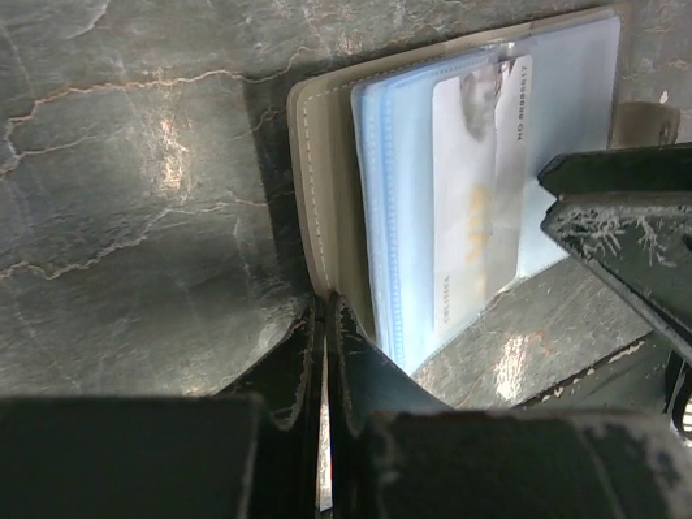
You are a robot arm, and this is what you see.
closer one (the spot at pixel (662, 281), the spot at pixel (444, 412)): spot at pixel (444, 412)
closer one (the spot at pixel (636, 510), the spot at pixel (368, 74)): spot at pixel (636, 510)
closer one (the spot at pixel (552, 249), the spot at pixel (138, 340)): spot at pixel (138, 340)
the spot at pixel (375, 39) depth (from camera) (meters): 0.140
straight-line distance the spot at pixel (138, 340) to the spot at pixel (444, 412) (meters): 0.113
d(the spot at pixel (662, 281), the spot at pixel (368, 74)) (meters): 0.101
